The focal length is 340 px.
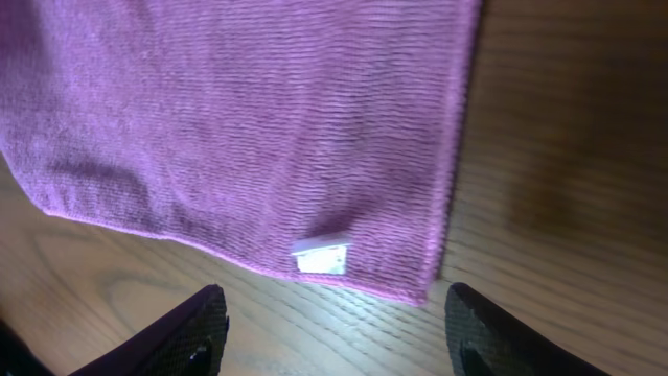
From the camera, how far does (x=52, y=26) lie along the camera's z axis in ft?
0.61

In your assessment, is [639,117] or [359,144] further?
[359,144]

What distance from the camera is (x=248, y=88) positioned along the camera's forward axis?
0.14 m

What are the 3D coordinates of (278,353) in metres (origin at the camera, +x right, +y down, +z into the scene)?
(-0.029, 0.087, 0.178)

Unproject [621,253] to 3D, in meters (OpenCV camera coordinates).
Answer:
(0.085, 0.019, 0.100)

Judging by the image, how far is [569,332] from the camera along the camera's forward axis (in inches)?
4.40

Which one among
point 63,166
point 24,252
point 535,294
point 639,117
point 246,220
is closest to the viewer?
point 639,117

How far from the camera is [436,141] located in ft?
0.37

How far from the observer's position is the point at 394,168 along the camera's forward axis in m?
0.12

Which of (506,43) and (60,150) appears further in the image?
(60,150)

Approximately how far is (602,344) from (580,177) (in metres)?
0.06

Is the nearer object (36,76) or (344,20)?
(344,20)

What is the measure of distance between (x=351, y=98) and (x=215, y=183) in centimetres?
7.7

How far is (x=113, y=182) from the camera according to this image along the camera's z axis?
182mm

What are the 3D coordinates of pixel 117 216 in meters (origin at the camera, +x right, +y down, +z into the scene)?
(-0.117, 0.015, 0.181)

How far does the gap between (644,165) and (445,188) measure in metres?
0.05

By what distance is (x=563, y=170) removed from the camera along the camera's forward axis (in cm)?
10.0

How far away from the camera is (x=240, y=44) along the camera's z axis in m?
0.14

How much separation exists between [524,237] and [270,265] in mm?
102

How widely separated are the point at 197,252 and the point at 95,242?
103 mm

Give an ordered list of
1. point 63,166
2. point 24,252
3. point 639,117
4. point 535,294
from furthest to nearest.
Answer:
point 24,252, point 63,166, point 535,294, point 639,117

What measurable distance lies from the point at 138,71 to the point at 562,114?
179 millimetres

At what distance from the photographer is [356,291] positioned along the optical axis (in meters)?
0.15
